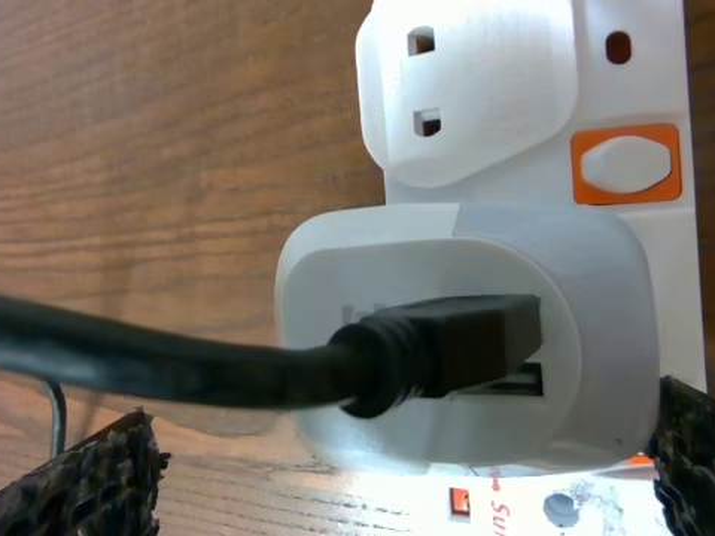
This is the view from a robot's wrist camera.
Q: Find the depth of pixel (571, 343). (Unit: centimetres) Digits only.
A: 6.9
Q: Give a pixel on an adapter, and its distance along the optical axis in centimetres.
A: (602, 328), 6.9 centimetres
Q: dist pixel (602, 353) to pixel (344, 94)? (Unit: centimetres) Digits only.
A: 11.1
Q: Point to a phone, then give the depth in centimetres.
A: phone not found
